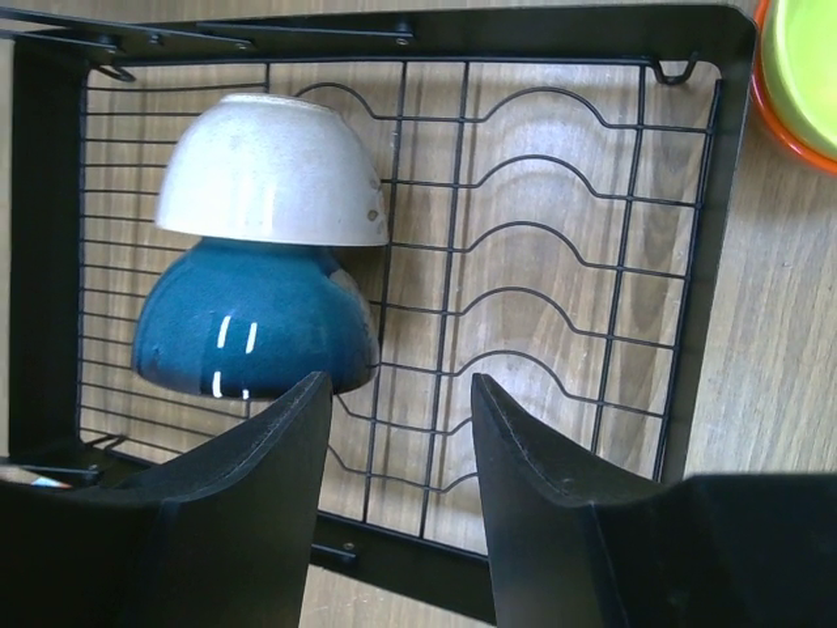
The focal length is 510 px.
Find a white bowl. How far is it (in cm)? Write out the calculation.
Pixel: (272, 170)
Opposite edges: (169, 160), (378, 178)
Span in the image = sqrt((378 - 169)**2 + (178 - 160)**2) = 210 px
Real span ~ 9.5 cm
Distance from the camera = focal length * real span / span in the image = 510 * 9.5 / 210 = 23.1 cm
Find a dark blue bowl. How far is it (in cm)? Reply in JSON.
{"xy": [249, 334], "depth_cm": 21.9}
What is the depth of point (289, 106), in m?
0.229
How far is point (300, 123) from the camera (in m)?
0.225
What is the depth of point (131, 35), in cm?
28.5
